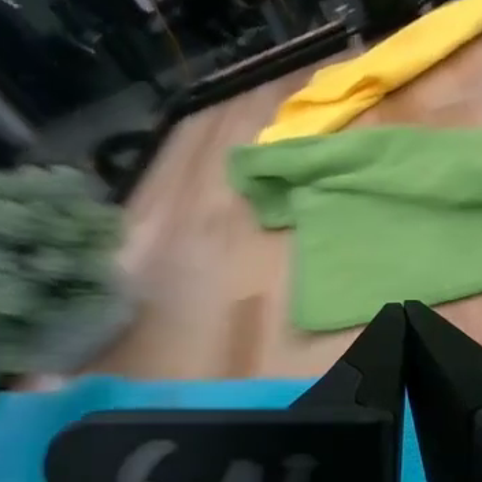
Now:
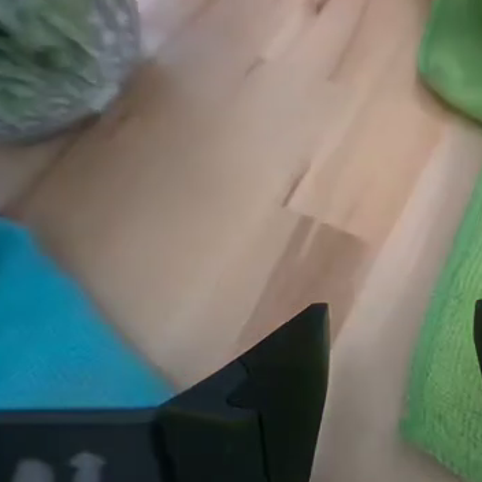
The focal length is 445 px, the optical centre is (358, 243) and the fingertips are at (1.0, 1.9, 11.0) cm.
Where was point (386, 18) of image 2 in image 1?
[240, 217]
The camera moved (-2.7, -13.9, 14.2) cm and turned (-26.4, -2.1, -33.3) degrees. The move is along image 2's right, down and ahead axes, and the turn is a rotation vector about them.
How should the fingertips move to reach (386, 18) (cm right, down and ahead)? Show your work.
Match in image 1: (240, 217)
Lens distortion: small
Corrected for the turn = (240, 217) rotated by (26.4, 2.1, 33.3) degrees = (342, -69)
Disparity in y = -69 − 18 = -87 px
Pixels from centre = -69 − 243 = -312 px
Depth = (focal length × move down − pixels from centre × move ahead) / disparity = (445 × (-13.9) − (-312) × 14.2) / (-87) = (-6185.5 − (-4430.4)) / (-87) = -1755.1 / (-87) = 20.2 cm
Right of the camera = (x − centre x) × depth / focal length = (386 − 358) × 20.2 / 445 = 1.3 cm
Down from the camera = (y − centre y) × depth / focal length = (18 − 243) × 20.2 / 445 = -10.2 cm
Offset = (right, down, depth) − fingertips = (1.3, -10.2, 20.2) − (1.0, 1.9, 11.0) = (0.3, -12.1, 9.2) cm
Between the fingers? no
